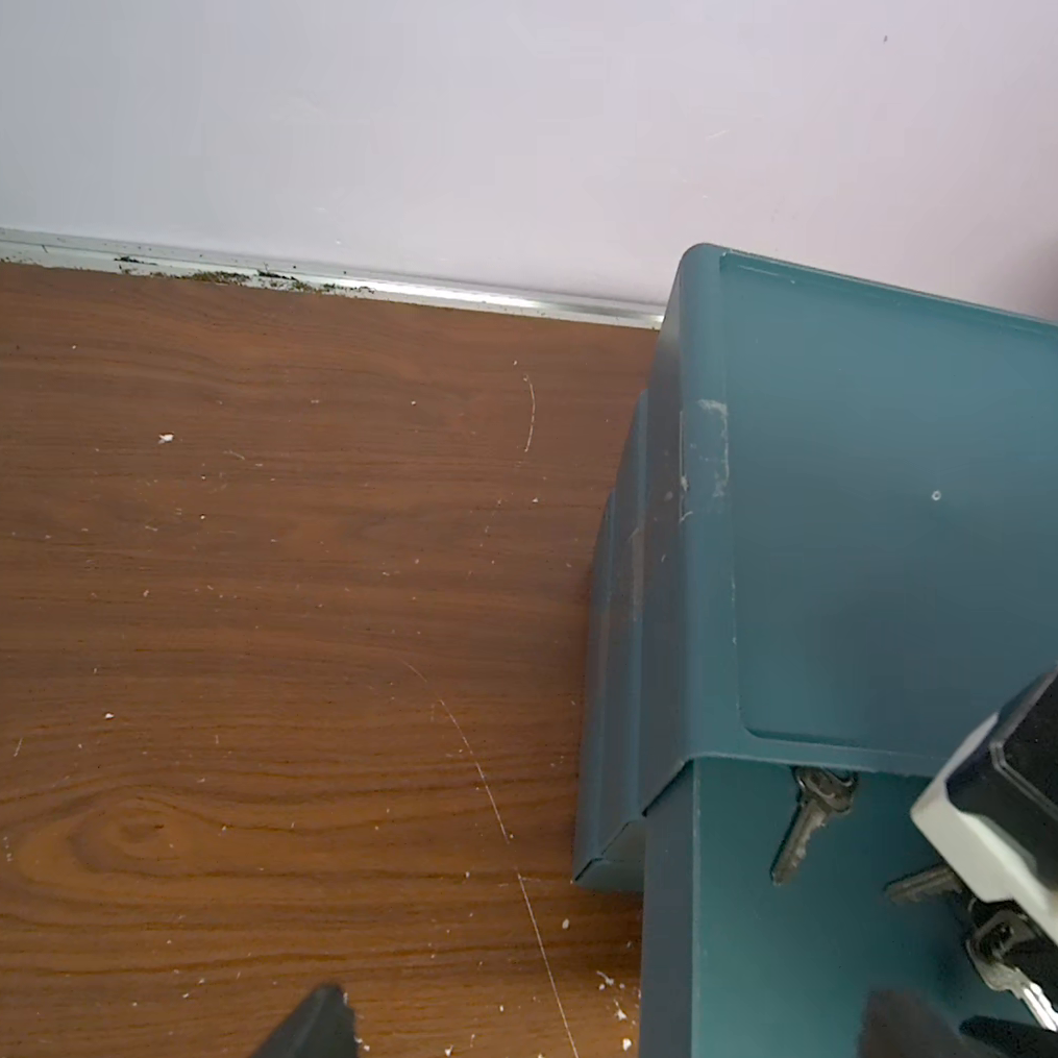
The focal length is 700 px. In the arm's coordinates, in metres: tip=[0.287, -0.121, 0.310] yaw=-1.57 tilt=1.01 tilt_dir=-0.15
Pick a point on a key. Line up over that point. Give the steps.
Key: pixel (822, 788)
Spot straight below the gripper: (472, 1028)
Offset right in the picture ≈ 0.088 m
Offset up in the picture ≈ 0.056 m
Picture right, in the arm's axes = (cos(yaw), sin(yaw)) = (cos(-1.57), sin(-1.57)) = (0.001, -1.000)
Picture up, in the arm's axes = (-sin(yaw), cos(yaw)) = (1.000, 0.001)
Move = offset right · picture right + offset up · picture up = 0.088 · (0.001, -1.000) + 0.056 · (1.000, 0.001) = (0.056, -0.088) m
New position = tip + move = (0.287, -0.121) + (0.056, -0.088) = (0.343, -0.209) m
Distance to move = √(0.056² + (-0.088)²) = 0.104 m
Lined up before moving (within 0.02 m)? 0.104 ≥ 0.02, so no
